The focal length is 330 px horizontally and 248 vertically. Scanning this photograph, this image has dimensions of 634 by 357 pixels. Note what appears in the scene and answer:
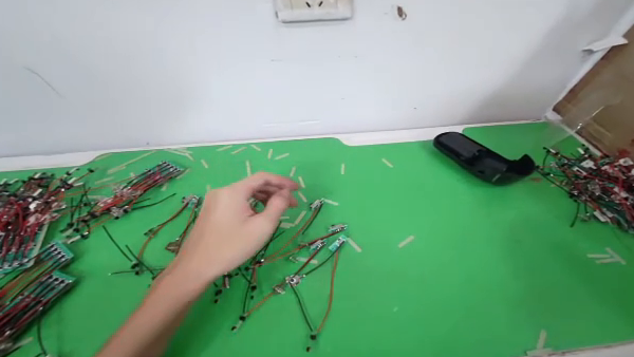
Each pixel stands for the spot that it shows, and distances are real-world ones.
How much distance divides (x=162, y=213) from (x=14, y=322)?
0.521 feet

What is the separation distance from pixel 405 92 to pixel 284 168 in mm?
234

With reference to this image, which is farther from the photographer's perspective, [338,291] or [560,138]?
[560,138]

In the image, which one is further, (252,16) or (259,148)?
(259,148)

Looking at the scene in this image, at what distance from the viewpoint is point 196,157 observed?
493 mm

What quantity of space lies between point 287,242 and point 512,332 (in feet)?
0.76

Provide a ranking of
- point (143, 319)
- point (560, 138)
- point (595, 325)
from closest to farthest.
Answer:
point (143, 319)
point (595, 325)
point (560, 138)

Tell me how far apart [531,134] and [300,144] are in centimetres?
36.2

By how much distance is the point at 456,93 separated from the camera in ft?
1.60

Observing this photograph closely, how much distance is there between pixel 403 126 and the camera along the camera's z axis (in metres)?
0.54

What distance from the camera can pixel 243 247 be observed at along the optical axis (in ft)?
0.95

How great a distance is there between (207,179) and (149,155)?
11.2 centimetres

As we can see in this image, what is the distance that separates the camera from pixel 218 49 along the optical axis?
0.39m

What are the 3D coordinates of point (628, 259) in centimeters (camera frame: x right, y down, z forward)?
(32.8, 11.2, 35.0)

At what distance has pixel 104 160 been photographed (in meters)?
0.50

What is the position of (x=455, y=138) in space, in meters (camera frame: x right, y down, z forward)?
(0.199, -0.077, 0.460)

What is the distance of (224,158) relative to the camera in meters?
0.49

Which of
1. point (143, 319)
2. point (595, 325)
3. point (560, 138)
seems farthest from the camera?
point (560, 138)

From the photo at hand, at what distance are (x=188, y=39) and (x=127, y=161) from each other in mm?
246

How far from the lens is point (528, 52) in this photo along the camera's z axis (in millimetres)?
422

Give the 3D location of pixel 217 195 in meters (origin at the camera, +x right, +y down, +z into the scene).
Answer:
(-0.085, 0.017, 0.302)

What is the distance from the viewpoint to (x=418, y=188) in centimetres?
42.6

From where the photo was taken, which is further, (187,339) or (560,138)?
(560,138)
